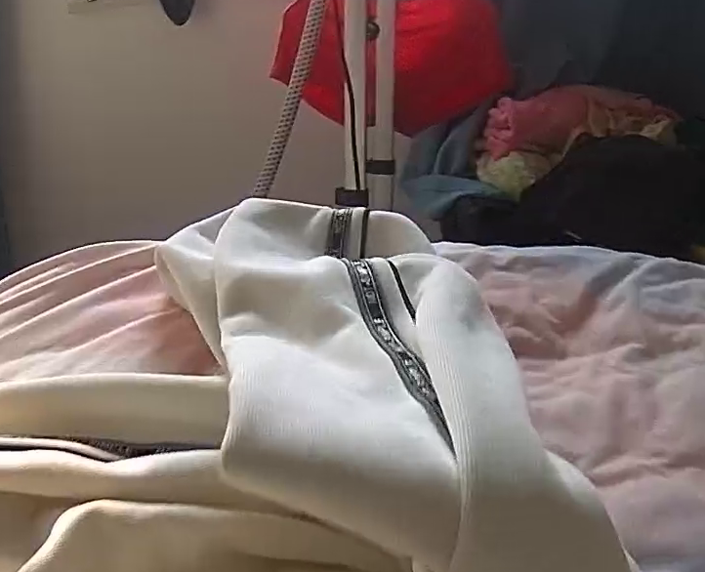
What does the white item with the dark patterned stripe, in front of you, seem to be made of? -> Ribbed fabric
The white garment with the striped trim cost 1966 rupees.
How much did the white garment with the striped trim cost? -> 1966 rupees
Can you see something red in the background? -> Yes, there is something red behind the poles.
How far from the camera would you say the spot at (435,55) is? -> 47.6 inches
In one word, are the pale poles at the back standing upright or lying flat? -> Upright
